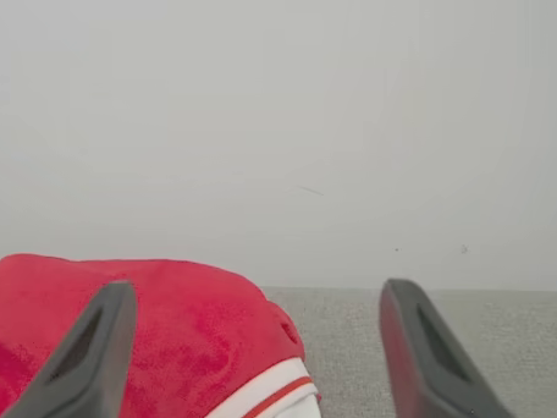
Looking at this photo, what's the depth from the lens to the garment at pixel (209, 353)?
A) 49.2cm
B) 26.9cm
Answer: B) 26.9cm
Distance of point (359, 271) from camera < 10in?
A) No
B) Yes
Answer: A) No
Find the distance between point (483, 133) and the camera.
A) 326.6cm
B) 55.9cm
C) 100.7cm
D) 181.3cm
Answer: B) 55.9cm
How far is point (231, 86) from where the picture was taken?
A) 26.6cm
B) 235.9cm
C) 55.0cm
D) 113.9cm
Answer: C) 55.0cm
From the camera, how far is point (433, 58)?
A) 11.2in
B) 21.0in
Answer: B) 21.0in
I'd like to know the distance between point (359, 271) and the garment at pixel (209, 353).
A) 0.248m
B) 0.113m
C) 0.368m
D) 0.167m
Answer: C) 0.368m
